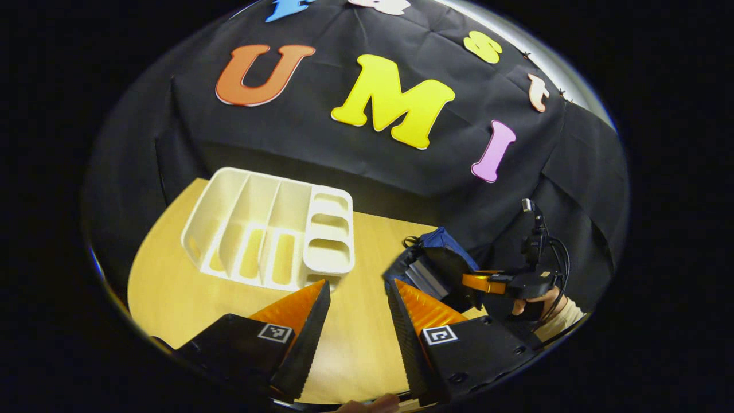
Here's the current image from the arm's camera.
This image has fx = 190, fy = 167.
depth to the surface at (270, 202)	39 centimeters.
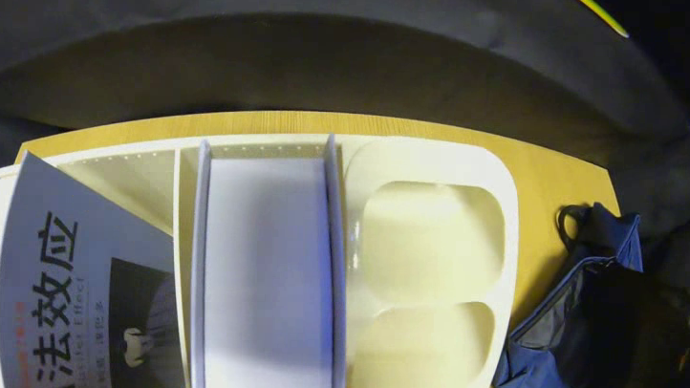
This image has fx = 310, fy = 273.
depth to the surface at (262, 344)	8 centimeters.
